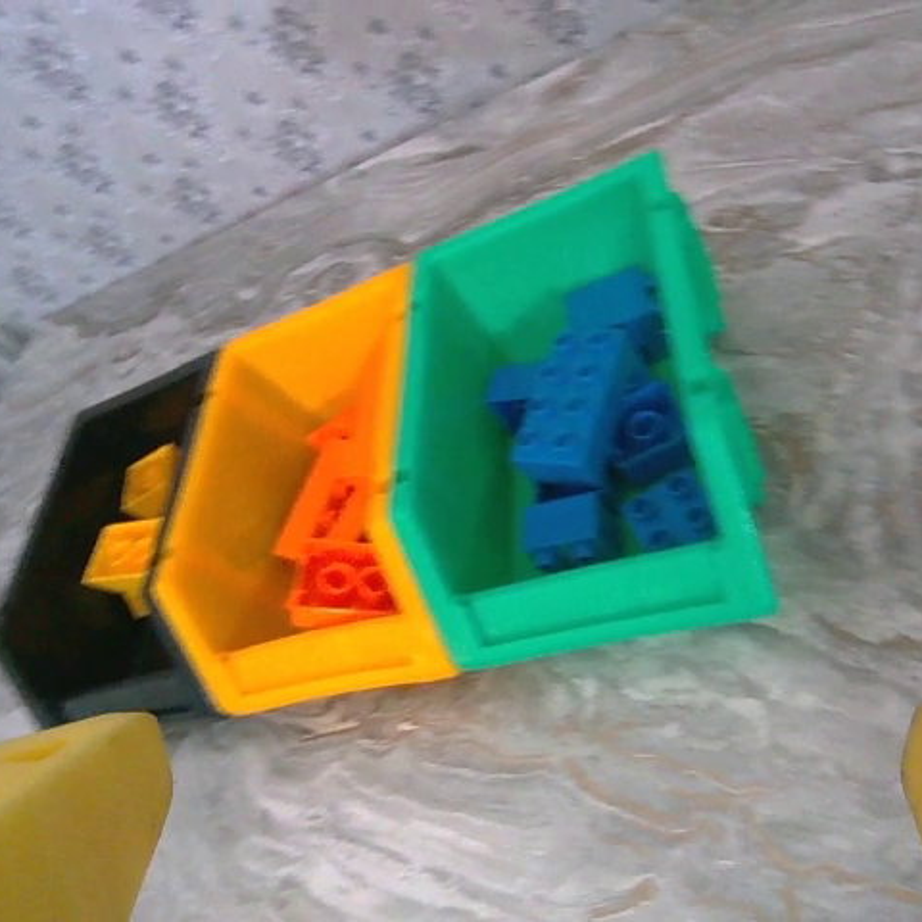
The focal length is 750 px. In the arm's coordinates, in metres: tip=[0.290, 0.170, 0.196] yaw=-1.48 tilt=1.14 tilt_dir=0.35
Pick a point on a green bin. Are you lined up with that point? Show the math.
Green bin: at (602, 606)
Where the gripper would land, going straight down: (836, 889)
Gap right in the image ≈ -0.049 m
Gap up in the image ≈ 0.085 m
Image right, in the arm's axes = (cos(yaw), sin(yaw)) = (cos(-1.48), sin(-1.48)) = (0.091, -0.996)
Image up, in the arm's axes = (-sin(yaw), cos(yaw)) = (0.996, 0.091)
Move = gap right × image right + gap up × image up = -0.049 × (0.091, -0.996) + 0.085 × (0.996, 0.091) = (0.080, 0.057) m
Target = tip + move = (0.290, 0.170) + (0.080, 0.057) = (0.370, 0.227) m
Length of the move = √(0.080² + 0.057²) = 0.098 m
Lined up (within 0.02 m)? 0.098 ≥ 0.02, so no
